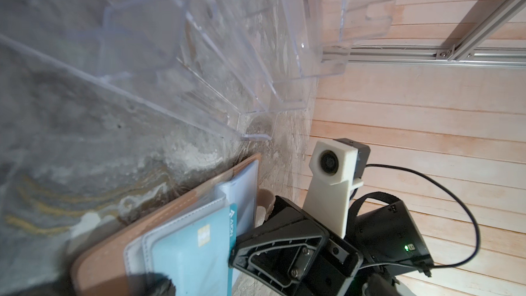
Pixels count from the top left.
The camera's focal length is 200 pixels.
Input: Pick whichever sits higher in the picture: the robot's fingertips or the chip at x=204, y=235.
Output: In the picture, the chip at x=204, y=235 appears higher than the robot's fingertips.
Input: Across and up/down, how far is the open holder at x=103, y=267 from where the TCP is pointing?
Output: Go 5.8 centimeters to the left and 3.0 centimeters up.
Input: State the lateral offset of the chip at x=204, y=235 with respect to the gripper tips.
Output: 3.7 centimeters to the left or so.
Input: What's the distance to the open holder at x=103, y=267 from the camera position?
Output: The depth is 6.8 centimeters.
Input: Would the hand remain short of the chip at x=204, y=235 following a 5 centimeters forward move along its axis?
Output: no
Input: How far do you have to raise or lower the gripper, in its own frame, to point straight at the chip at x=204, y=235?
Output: Jog 0.7 centimeters up.
